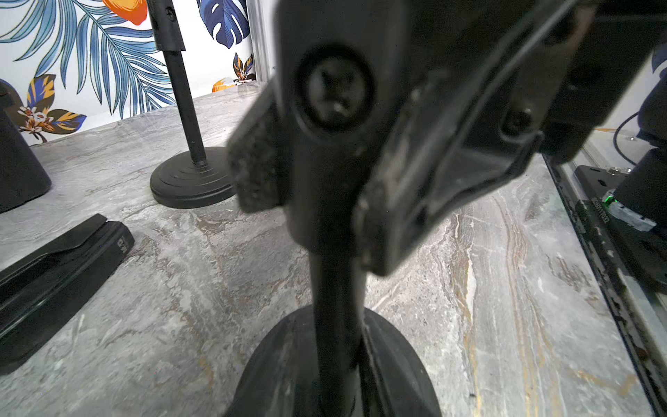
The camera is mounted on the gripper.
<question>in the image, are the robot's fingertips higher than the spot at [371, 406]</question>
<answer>Yes.</answer>
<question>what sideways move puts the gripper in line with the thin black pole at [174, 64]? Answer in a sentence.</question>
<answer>Measured sideways from the fingers, the position of the thin black pole at [174, 64] is 15.2 centimetres to the left.</answer>
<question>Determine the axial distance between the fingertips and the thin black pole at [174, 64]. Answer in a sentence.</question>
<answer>The approach depth from the fingertips to the thin black pole at [174, 64] is about 20.0 centimetres.</answer>
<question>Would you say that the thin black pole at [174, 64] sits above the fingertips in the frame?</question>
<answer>Yes.</answer>
